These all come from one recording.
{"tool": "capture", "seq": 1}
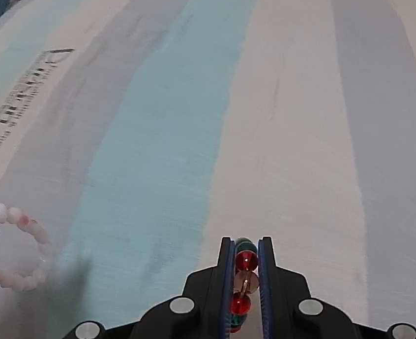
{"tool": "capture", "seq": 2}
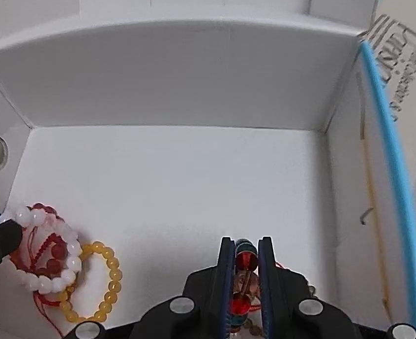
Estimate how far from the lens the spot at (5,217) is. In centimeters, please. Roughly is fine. 15
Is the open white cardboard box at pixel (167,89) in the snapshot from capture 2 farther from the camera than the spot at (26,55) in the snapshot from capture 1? no
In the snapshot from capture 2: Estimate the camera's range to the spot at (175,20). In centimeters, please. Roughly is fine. 19
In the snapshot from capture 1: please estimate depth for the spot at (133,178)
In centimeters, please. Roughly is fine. 32
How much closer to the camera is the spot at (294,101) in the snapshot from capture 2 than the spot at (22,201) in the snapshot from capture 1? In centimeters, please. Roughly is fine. 8
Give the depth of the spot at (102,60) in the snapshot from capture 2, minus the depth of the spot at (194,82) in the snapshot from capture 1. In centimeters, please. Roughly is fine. -18
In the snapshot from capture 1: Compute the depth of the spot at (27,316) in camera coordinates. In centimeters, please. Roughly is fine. 25
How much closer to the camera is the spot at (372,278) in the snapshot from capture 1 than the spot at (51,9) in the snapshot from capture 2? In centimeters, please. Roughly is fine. 9
